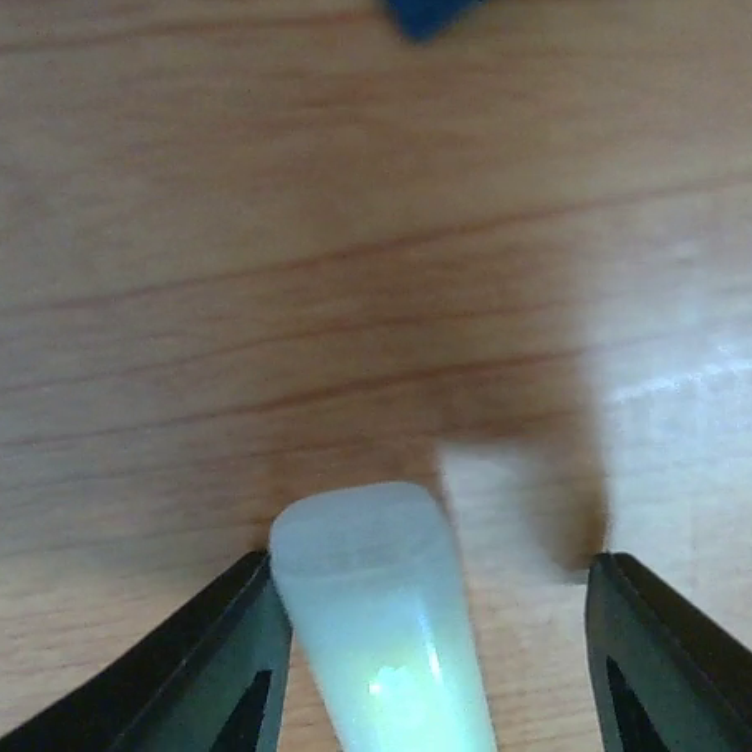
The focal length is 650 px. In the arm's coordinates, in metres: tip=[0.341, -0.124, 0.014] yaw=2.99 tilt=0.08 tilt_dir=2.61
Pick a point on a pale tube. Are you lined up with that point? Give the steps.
Pale tube: at (366, 568)
Going straight down, the gripper lands at: (440, 591)
Error right in the image ~ -0.010 m
Error up in the image ~ 0.015 m
Image right, in the arm's axes = (cos(yaw), sin(yaw)) = (cos(2.99), sin(2.99)) = (-0.989, 0.151)
Image up, in the arm's axes = (-sin(yaw), cos(yaw)) = (-0.151, -0.989)
Move = error right * image right + error up * image up = -0.010 * (-0.989, 0.151) + 0.015 * (-0.151, -0.989) = (0.008, -0.016) m
Target = tip + move = (0.341, -0.124) + (0.008, -0.016) = (0.349, -0.140) m
Length of the move = sqrt(0.008**2 + (-0.016)**2) = 0.018 m
Lined up (within 0.02 m)? 0.018 < 0.02, so yes
